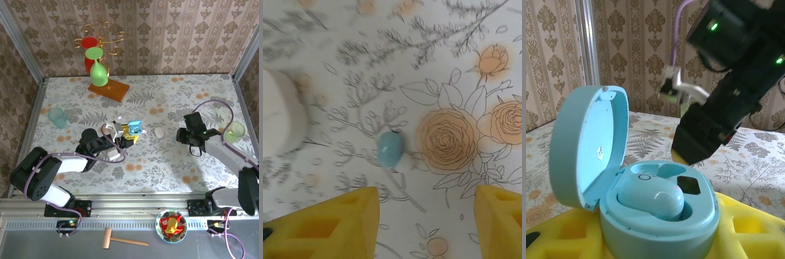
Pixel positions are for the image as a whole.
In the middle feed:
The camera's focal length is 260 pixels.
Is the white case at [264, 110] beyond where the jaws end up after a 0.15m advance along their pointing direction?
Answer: no
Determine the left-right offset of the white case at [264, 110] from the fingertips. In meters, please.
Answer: Just about 0.097m left.
